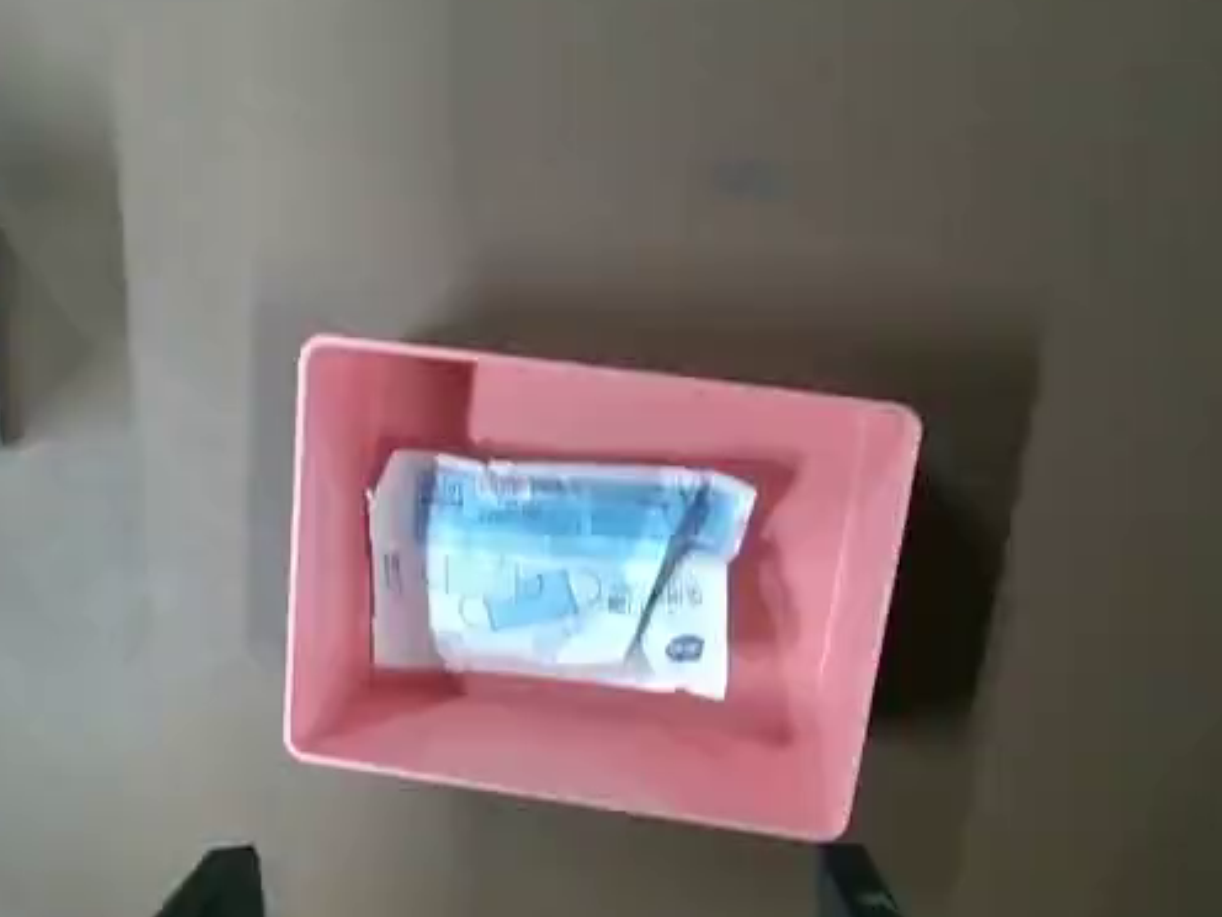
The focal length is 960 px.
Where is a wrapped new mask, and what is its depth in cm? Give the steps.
Position in the image: (553, 570)
Edges: (373, 552), (728, 586)
Span in pixels = sqrt((728 - 373)**2 + (586 - 552)**2) = 357 px
Real span ~ 22.4 cm
Depth = focal length * real span / span in pixels = 960 * 22.4 / 357 = 60.2 cm
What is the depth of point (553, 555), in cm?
58.4
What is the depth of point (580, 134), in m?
0.56
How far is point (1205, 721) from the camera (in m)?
0.59
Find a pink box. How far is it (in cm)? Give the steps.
Position in the image: (597, 775)
Edges: (552, 800), (614, 371)
Span in pixels = sqrt((614 - 552)**2 + (800 - 371)**2) = 433 px
Real span ~ 25.6 cm
Depth = focal length * real span / span in pixels = 960 * 25.6 / 433 = 56.8 cm
